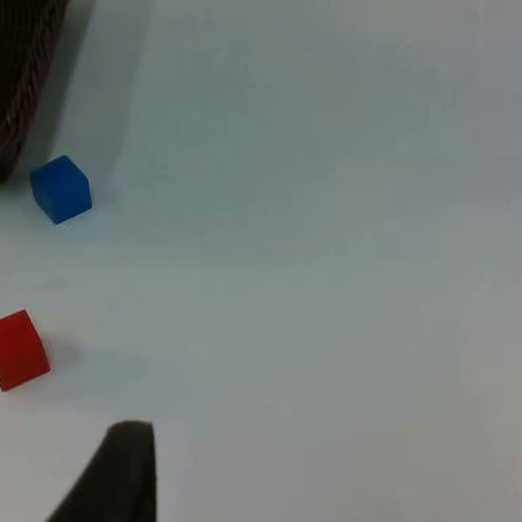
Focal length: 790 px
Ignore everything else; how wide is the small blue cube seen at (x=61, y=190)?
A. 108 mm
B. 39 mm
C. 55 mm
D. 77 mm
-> B
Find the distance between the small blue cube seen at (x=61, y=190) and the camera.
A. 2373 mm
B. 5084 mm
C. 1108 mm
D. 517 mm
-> D
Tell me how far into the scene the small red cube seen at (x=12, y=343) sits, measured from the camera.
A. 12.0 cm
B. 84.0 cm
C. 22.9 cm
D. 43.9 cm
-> D
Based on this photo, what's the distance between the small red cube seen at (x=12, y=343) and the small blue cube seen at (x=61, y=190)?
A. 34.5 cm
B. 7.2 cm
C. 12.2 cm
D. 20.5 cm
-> C
